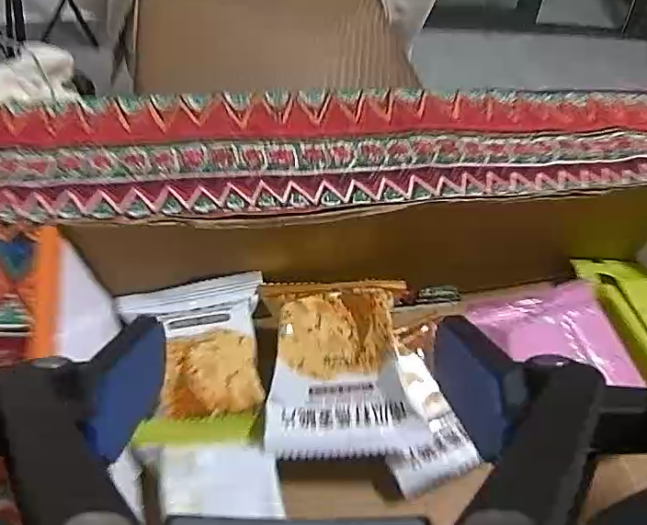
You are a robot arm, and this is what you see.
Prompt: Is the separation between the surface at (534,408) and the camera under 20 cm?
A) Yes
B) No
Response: A) Yes

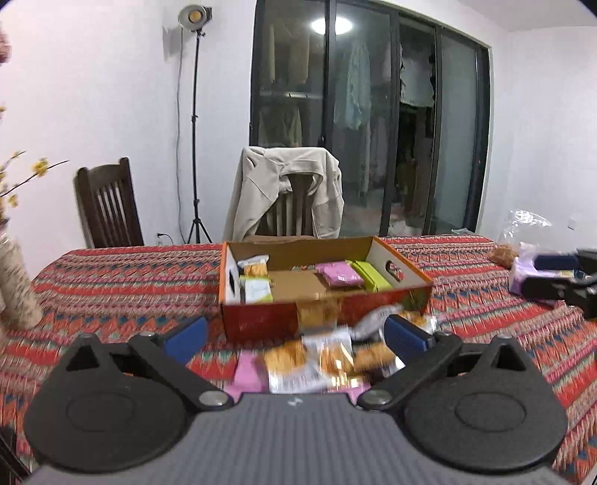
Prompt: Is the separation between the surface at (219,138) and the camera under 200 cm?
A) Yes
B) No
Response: A) Yes

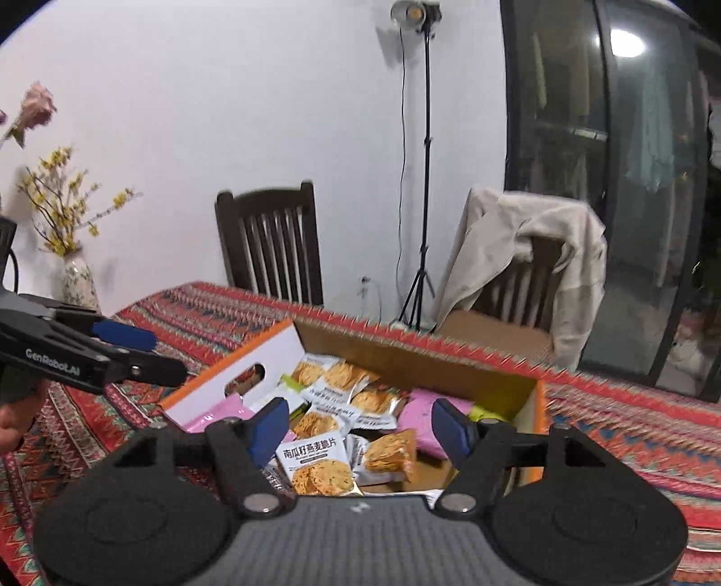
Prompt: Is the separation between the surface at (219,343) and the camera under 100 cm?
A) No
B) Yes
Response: B) Yes

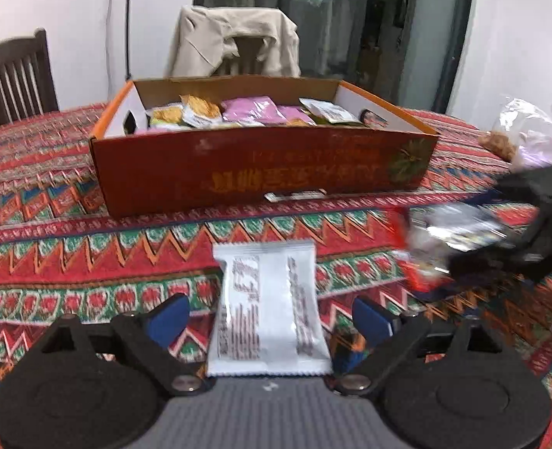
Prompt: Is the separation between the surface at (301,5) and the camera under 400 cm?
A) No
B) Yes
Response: B) Yes

